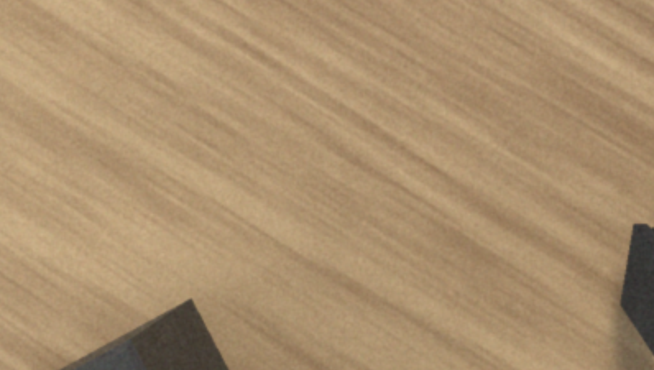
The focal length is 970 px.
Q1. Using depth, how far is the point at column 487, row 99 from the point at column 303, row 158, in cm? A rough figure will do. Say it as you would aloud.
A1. Three centimetres.

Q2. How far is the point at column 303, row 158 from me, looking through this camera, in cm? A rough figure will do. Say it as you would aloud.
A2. Fifteen centimetres.

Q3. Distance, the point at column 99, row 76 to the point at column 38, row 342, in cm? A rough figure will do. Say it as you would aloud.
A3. Four centimetres.

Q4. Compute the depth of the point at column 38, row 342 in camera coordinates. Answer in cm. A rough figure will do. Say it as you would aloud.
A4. Fifteen centimetres.

